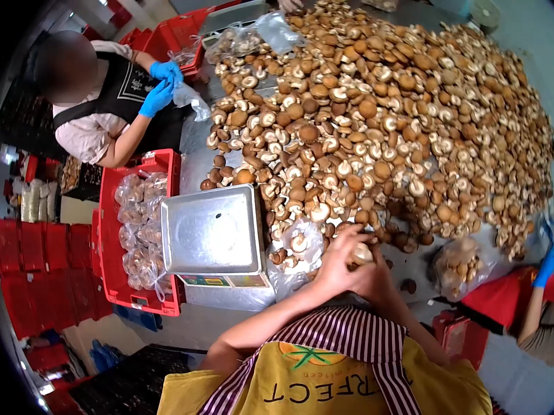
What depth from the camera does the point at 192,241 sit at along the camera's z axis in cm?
61.0

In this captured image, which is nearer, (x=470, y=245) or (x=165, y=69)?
(x=470, y=245)

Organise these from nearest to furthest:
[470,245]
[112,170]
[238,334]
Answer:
[238,334] → [470,245] → [112,170]

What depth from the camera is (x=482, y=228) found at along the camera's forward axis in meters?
0.478

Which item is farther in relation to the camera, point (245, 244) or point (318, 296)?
point (245, 244)

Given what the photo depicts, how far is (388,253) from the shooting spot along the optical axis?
56.6 cm

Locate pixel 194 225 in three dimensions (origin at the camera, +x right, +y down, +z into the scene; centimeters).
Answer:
(-25.2, 5.5, 61.7)

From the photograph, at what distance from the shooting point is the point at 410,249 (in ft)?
1.738

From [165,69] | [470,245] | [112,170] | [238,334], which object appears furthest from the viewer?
[112,170]

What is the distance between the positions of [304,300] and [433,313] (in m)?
1.544

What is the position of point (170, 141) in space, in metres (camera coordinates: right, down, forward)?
(-0.455, -0.276, 0.790)

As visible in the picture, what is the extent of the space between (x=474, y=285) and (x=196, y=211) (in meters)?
0.887

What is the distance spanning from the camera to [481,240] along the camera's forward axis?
46.5cm

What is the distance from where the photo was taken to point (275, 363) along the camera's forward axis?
0.227 m

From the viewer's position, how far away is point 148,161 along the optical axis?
2.395 feet

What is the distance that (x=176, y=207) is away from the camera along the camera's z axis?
63.5cm

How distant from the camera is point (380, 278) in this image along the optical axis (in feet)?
1.316

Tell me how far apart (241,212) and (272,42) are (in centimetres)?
63.4

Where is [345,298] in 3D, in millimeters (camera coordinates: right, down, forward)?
(206, 280, 585)

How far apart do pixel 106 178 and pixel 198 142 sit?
47.7 cm

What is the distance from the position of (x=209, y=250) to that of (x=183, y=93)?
0.520m

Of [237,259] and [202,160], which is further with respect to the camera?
[202,160]

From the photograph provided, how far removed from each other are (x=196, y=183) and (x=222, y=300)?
1.417ft
